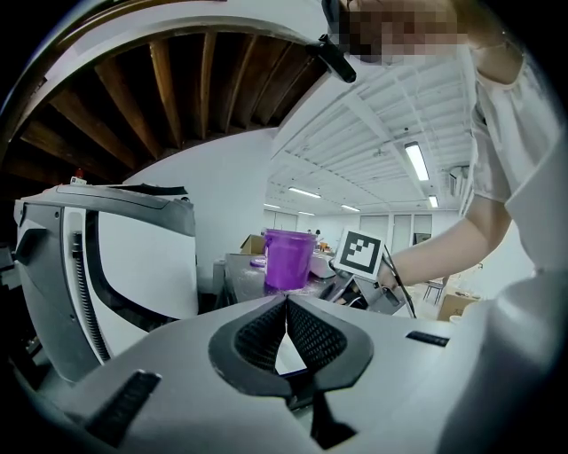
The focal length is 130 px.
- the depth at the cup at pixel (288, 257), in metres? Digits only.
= 0.360
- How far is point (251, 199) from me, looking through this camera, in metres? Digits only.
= 1.813
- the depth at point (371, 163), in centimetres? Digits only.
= 262.9
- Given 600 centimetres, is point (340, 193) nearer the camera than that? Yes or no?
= yes
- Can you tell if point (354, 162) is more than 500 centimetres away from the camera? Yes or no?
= no
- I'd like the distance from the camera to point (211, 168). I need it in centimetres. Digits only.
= 141.4
